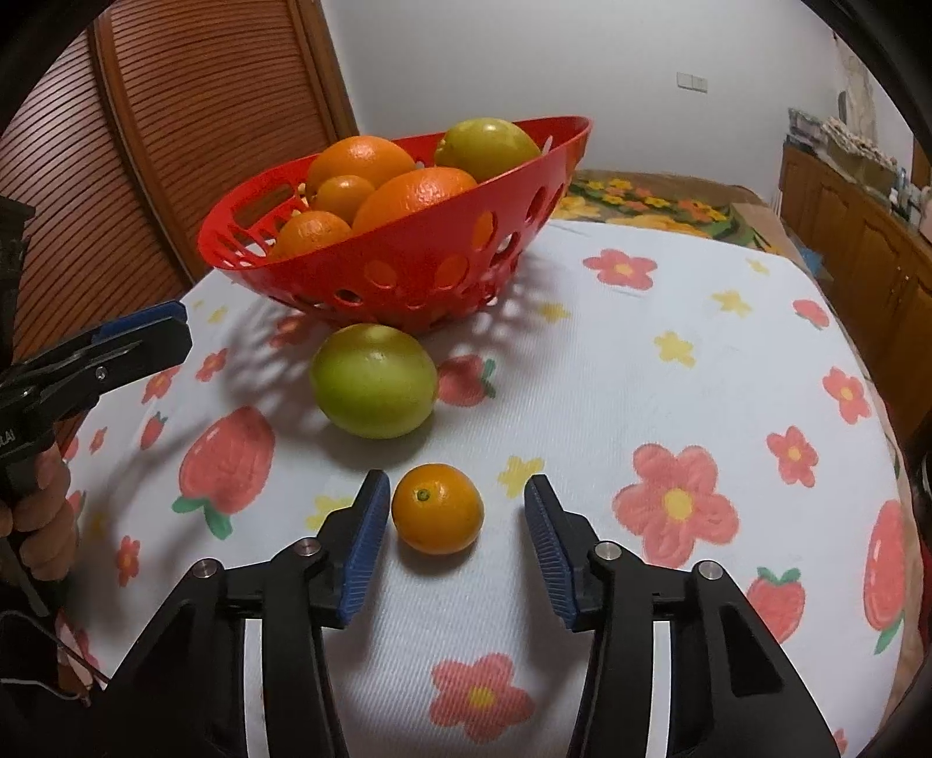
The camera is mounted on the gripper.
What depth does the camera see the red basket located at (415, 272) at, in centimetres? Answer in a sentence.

The red basket located at (415, 272) appears at a camera distance of 13.3 centimetres.

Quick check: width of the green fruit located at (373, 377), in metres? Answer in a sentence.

From the image, the width of the green fruit located at (373, 377) is estimated at 0.052 metres.

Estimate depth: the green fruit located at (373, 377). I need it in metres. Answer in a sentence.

The distance from the camera to the green fruit located at (373, 377) is 0.132 metres.

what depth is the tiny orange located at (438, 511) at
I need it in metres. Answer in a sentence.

The range from the camera to the tiny orange located at (438, 511) is 0.103 metres.

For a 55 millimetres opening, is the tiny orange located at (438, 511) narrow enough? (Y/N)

Y.

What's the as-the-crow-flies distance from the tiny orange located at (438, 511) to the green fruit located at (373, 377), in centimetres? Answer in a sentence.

distance from the tiny orange located at (438, 511) to the green fruit located at (373, 377) is roughly 5.6 centimetres

